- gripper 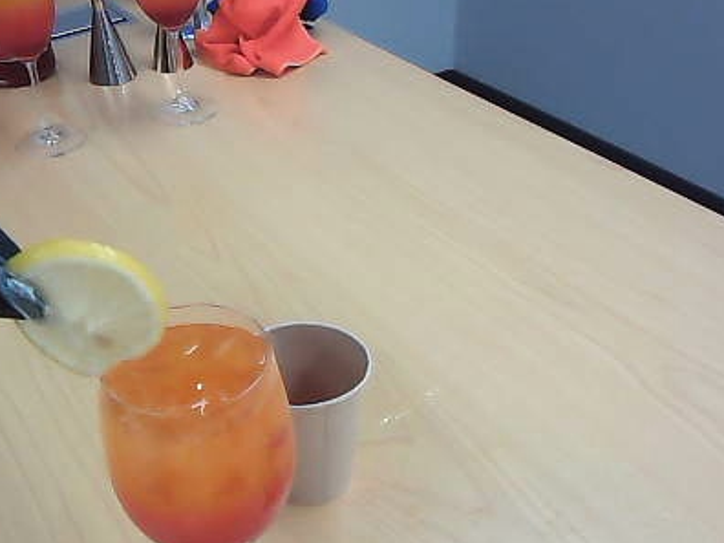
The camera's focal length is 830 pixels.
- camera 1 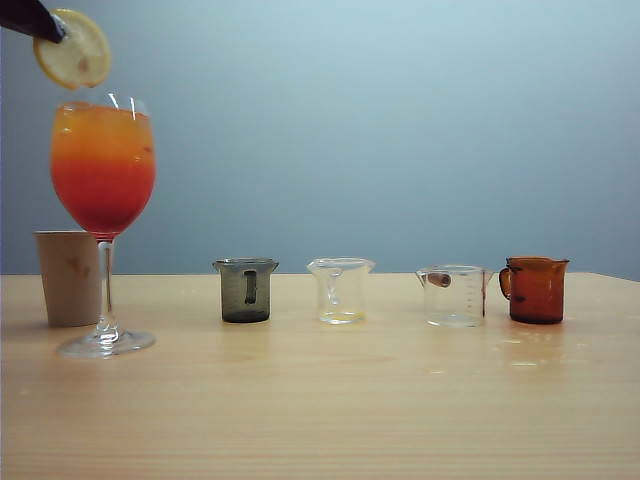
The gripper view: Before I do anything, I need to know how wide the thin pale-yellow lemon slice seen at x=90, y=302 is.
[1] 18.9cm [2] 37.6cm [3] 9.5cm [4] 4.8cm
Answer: [4] 4.8cm
